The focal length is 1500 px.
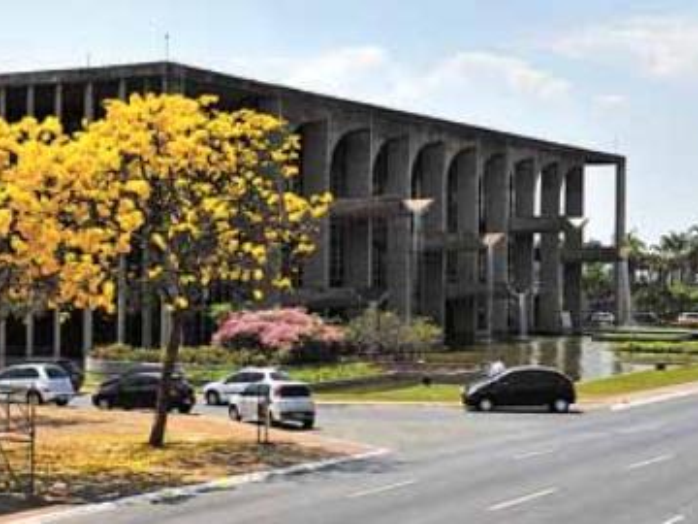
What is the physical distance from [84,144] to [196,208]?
13.8ft

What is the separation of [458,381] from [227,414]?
58.5ft

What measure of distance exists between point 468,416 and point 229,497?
2241 centimetres

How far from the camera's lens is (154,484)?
30.1 meters

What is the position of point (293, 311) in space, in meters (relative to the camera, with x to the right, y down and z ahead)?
(-2.55, 2.28, 68.96)

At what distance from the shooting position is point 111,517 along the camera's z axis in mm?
25755

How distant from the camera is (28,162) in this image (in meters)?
30.0

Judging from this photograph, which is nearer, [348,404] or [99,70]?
[348,404]

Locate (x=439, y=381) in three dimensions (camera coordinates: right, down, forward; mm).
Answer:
(3921, 5198, 65488)

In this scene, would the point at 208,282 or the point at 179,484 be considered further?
the point at 208,282

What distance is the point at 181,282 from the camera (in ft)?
120

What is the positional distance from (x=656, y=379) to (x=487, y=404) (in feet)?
58.2

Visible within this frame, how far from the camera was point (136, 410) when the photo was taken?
49787mm

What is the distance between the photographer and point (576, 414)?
170ft

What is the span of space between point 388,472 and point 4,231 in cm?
1003

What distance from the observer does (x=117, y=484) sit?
2992 centimetres

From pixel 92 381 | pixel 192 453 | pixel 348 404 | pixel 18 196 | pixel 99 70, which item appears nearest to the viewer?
pixel 18 196

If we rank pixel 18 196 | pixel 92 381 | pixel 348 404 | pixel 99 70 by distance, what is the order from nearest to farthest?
pixel 18 196 < pixel 348 404 < pixel 92 381 < pixel 99 70

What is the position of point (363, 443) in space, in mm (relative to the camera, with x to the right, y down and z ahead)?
(382, 4800, 39670)

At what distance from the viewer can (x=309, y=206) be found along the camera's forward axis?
37.8 m

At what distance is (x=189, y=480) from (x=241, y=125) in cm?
926

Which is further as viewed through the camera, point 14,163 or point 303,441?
point 303,441

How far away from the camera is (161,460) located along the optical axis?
110 feet
